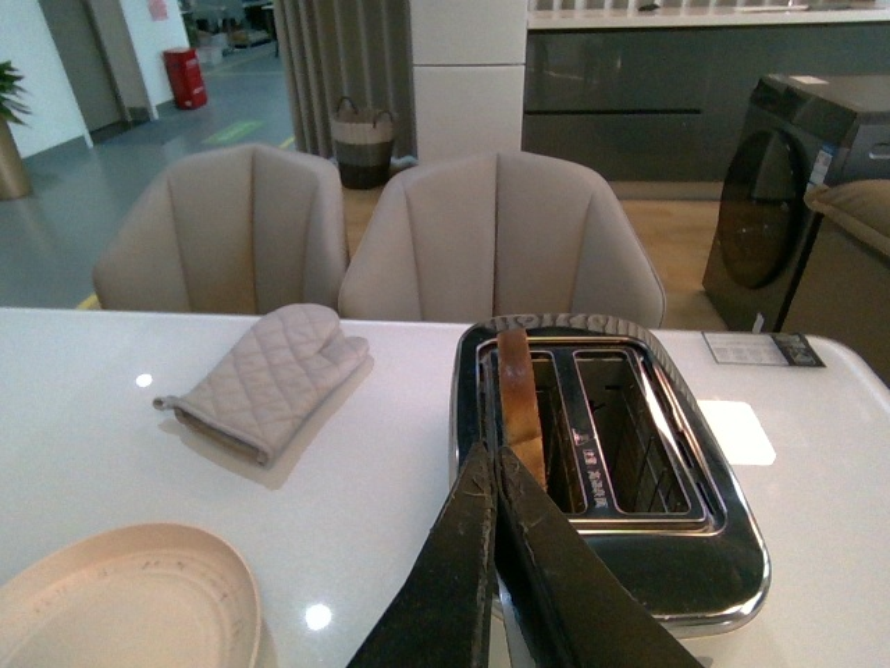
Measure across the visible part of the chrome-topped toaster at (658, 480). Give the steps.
Physical span: about 23.9 cm
Edges: (462, 337), (768, 561)
Apparent span = sqrt((768 - 462)^2 + (561 - 337)^2) = 379 px
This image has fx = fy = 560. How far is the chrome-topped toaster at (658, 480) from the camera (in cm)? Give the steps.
Depth = focal length * physical span / apparent span = 560 * 23.9 / 379 = 35.3 cm
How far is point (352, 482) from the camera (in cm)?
55.2
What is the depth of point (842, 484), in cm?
54.1
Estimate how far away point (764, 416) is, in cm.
62.5
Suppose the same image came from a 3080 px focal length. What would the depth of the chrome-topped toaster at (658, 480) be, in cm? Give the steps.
Depth = focal length * physical span / apparent span = 3080 * 23.9 / 379 = 194.2 cm
